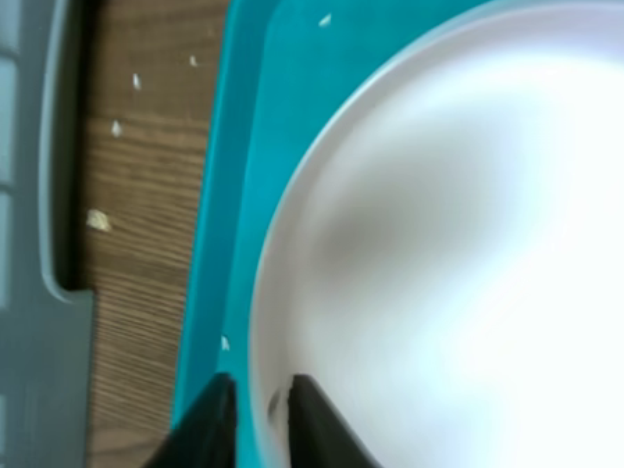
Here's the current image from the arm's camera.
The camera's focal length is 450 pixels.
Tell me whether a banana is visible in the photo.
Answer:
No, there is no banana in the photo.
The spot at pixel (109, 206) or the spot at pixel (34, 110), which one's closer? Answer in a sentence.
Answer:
Out of the spot at pixel (34, 110) and the spot at pixel (109, 206), closest to the camera is the spot at pixel (34, 110).
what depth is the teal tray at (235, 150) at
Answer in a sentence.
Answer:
Relative to the camera, the teal tray at (235, 150) sits at a depth of 20.1 cm.
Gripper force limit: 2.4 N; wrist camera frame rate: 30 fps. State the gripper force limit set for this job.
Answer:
2.4 N
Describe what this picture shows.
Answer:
A round white dish sits on a teal tray on a wood-grain surface, with a grey plastic object at the left and dark gripper tips at the bottom.
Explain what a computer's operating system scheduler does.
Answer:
It decides which programs get to use the processor and when.
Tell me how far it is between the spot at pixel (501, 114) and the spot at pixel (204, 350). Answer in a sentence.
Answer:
The estimated distance from the spot at pixel (204, 350) to the spot at pixel (501, 114) is 16.0 cm.
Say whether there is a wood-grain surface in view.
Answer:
Yes, a brown wood-grain surface is visible.
